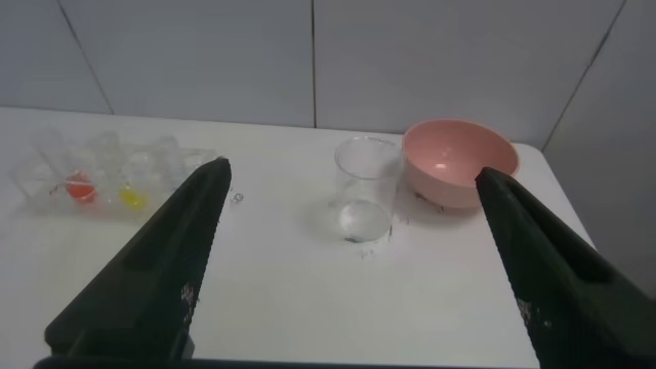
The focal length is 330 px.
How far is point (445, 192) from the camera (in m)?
0.402
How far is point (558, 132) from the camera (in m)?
0.543
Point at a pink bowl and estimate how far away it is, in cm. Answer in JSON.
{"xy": [452, 147], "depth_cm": 49.9}
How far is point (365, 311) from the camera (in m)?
0.348
